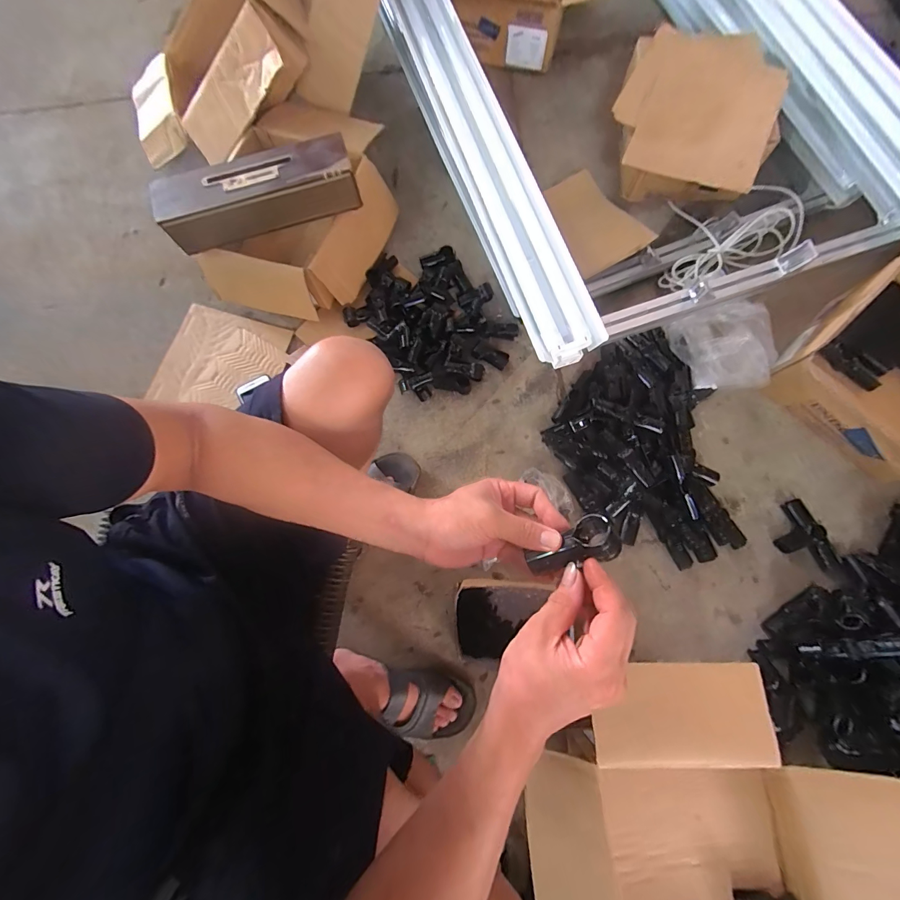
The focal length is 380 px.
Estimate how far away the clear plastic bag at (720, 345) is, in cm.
73.3
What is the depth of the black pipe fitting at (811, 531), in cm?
69.8
